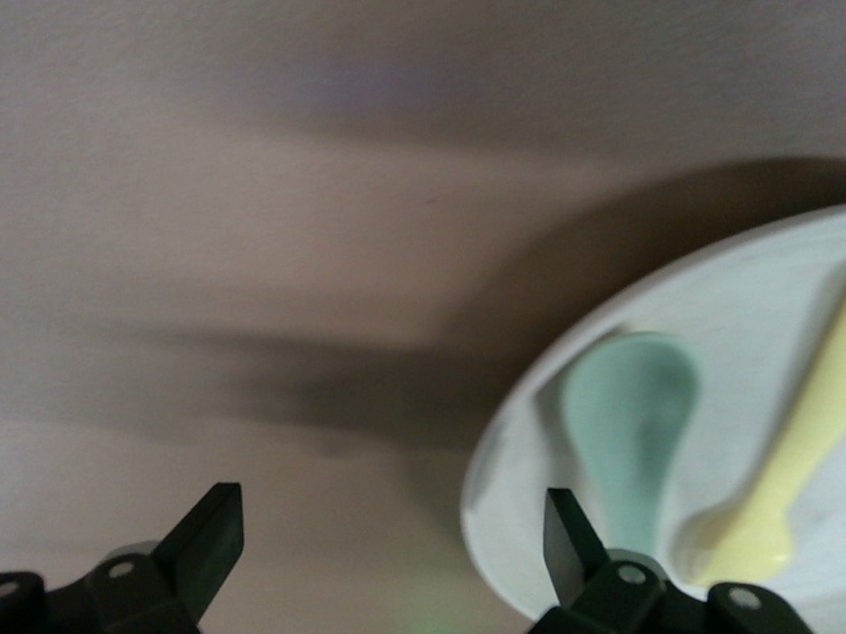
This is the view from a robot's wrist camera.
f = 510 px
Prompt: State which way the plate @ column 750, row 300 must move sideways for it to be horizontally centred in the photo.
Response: Left

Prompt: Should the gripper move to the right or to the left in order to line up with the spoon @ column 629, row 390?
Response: Right

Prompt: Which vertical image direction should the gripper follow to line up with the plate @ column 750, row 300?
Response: Up

